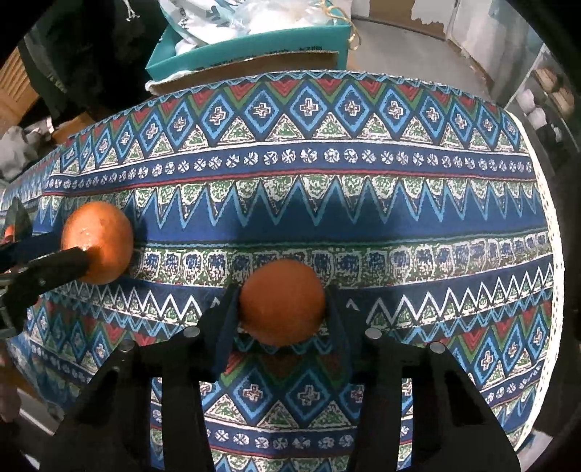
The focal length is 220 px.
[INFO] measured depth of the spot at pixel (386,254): 13.4 centimetres.
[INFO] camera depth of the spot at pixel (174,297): 14.2 centimetres.
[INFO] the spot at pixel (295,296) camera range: 9.9 centimetres.
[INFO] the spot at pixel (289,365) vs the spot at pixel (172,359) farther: The spot at pixel (289,365).
